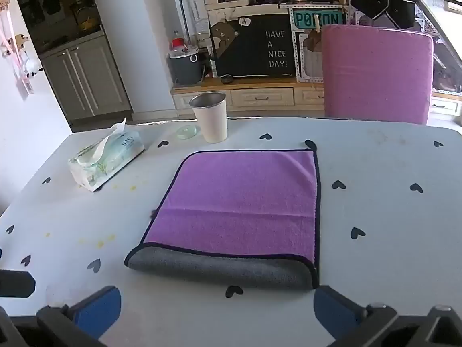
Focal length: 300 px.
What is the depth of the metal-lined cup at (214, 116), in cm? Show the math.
Actual size ≈ 6.7 cm
Opposite edges: (196, 118), (226, 116)
Size in pixels = √((226 - 196)² + (118 - 116)²) = 30 px
Distance = focal length · actual size / size in pixels = 300 · 6.7 / 30 = 67.0 cm
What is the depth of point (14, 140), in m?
1.071
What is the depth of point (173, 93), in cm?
233.2
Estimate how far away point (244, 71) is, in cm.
212.0
